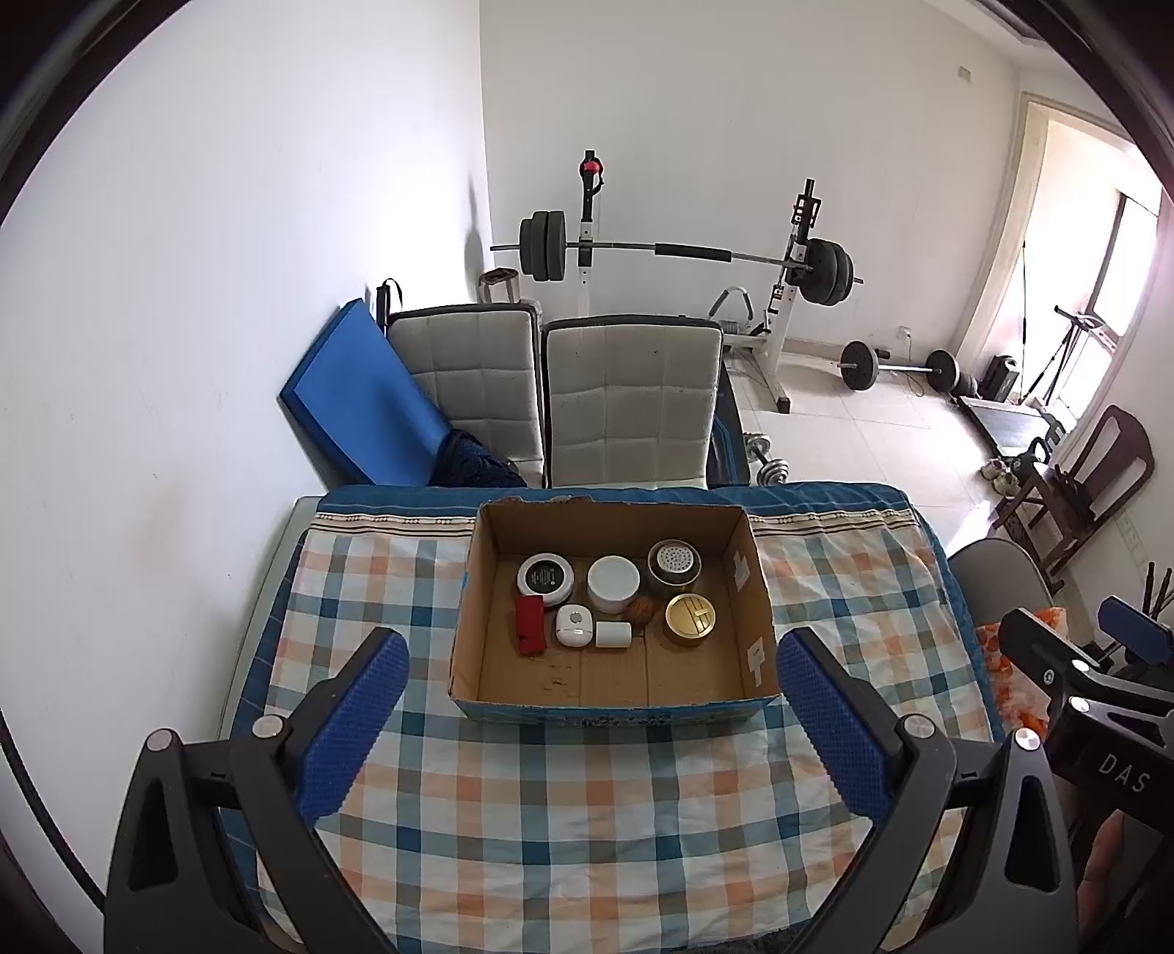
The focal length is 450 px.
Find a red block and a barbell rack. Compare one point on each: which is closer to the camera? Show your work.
Red block: pixel (529, 624), depth ≈ 51.5 cm
Barbell rack: pixel (690, 253), depth ≈ 175.2 cm
Depths: 51.5 < 175.2
Closer: red block
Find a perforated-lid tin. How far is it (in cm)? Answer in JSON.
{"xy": [674, 563], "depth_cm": 53.9}
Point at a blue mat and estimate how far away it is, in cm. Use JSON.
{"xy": [360, 410], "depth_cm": 80.0}
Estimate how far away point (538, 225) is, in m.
1.563
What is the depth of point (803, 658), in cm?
9.7
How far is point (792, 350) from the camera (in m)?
2.394
